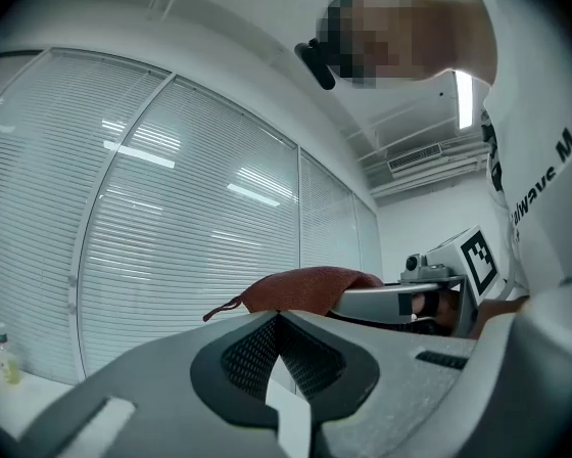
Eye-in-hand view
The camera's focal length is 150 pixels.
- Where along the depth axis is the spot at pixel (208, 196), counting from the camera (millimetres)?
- About 576 mm from the camera.
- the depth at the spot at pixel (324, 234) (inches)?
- Somewhere near 40.6 in.
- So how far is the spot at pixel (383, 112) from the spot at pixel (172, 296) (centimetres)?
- Close to 233.2 cm.
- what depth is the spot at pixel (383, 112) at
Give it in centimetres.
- Looks like 135.2 cm.
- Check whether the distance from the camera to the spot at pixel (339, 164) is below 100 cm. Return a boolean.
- False
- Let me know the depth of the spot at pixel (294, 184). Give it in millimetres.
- Somewhere near 941 mm.
